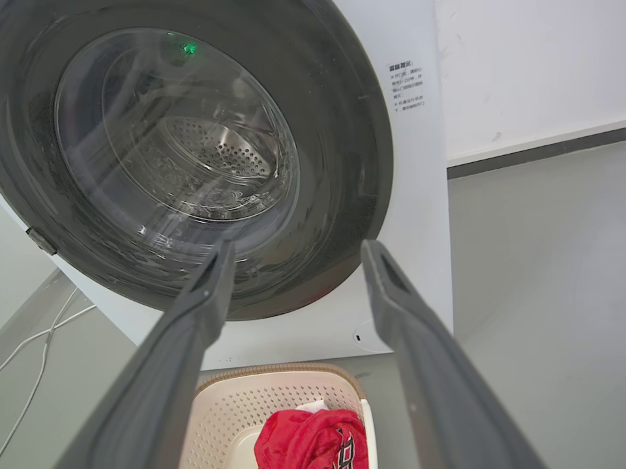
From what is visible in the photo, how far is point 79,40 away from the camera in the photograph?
29.4cm

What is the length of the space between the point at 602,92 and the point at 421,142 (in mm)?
878

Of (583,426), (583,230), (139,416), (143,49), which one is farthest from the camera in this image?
(583,230)

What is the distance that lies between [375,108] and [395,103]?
0.189 feet

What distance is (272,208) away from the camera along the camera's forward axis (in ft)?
1.45

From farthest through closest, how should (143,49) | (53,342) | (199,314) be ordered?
(53,342), (143,49), (199,314)

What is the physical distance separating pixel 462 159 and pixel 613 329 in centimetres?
58.0

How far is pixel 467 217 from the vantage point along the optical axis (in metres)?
0.91

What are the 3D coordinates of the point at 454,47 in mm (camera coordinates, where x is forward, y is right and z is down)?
(802, 352, -466)

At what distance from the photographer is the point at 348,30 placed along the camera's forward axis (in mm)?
251

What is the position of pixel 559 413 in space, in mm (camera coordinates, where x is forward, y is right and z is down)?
(510, 388, 283)

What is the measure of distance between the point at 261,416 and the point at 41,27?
636 millimetres

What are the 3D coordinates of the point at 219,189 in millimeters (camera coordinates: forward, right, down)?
(458, -137, -67)

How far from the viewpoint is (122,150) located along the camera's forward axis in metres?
0.41

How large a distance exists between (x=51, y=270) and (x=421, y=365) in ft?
5.01

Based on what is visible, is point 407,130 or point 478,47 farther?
point 478,47

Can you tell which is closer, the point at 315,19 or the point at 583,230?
the point at 315,19

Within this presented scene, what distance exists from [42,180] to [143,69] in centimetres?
20.4

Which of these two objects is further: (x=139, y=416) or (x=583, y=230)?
(x=583, y=230)

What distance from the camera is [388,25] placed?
0.956ft

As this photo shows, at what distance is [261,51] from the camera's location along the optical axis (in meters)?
0.28

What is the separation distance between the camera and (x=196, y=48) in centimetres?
31.2

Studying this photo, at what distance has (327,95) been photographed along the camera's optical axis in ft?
0.95
